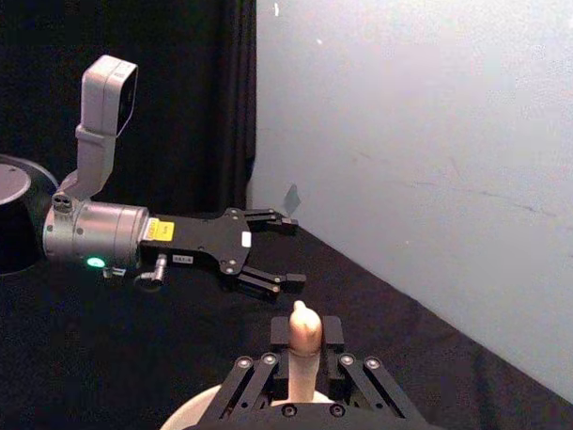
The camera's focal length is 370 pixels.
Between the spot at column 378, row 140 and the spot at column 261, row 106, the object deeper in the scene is the spot at column 261, row 106.
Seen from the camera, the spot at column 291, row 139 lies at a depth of 81.0 centimeters.
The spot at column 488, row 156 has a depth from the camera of 42.7 centimeters.
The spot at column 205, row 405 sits 24.6 centimeters from the camera.
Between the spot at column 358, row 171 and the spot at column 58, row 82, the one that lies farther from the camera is the spot at column 58, row 82.
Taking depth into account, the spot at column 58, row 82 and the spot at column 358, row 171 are 66.7 centimeters apart.
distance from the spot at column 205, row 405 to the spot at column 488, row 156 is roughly 39.3 centimeters
